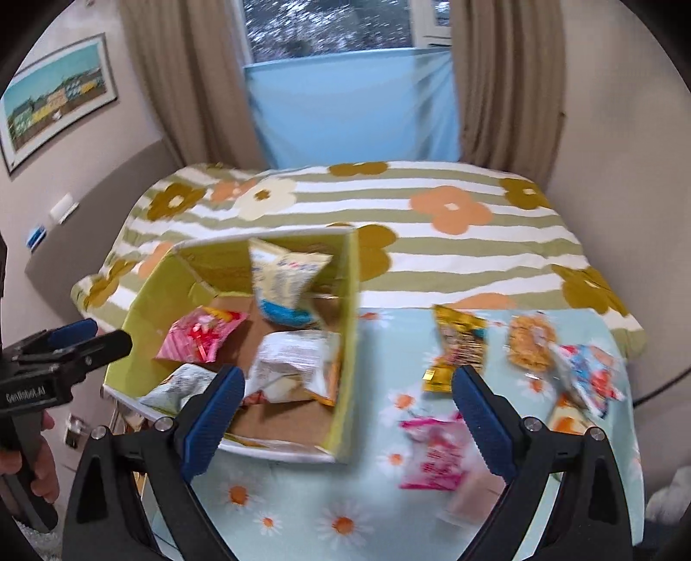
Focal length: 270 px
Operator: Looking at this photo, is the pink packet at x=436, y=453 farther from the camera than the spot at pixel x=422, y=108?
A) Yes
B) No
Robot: B
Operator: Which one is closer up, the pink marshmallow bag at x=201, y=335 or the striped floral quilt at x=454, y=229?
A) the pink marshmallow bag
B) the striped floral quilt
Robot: A
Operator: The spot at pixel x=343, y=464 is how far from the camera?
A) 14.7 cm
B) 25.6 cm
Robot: B
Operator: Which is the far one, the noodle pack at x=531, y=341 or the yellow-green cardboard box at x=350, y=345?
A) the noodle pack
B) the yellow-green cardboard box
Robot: A
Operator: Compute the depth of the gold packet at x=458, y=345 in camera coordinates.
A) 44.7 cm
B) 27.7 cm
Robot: B
